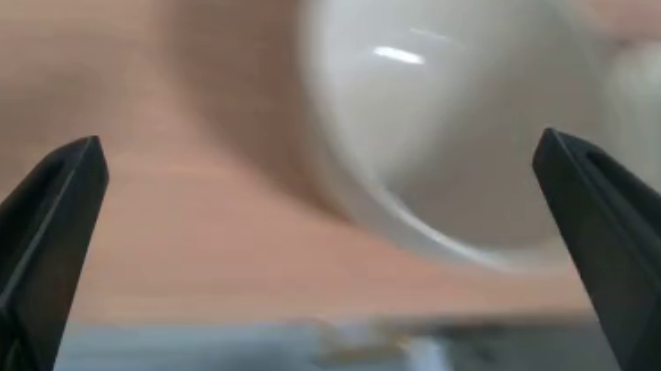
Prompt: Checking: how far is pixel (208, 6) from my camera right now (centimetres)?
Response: approximately 24.3 centimetres

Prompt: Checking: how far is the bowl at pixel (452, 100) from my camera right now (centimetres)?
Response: approximately 26.8 centimetres

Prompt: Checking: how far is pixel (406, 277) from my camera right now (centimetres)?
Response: approximately 23.4 centimetres

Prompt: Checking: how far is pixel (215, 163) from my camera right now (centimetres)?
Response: approximately 21.7 centimetres

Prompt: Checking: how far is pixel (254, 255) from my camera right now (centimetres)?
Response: approximately 20.9 centimetres

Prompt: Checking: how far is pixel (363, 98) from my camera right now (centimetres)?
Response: approximately 25.7 centimetres

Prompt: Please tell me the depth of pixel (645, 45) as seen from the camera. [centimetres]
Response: approximately 37.5 centimetres

